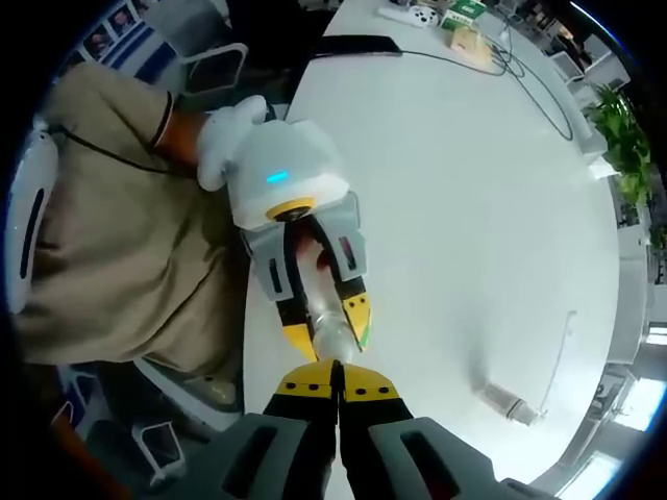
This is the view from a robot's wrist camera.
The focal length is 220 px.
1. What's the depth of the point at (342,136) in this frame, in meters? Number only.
0.24
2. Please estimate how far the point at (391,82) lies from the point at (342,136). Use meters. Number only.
0.14
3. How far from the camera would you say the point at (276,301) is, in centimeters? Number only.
17
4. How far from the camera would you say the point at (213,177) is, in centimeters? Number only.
10
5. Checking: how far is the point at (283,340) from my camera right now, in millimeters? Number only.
221
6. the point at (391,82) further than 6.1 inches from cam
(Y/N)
Y.
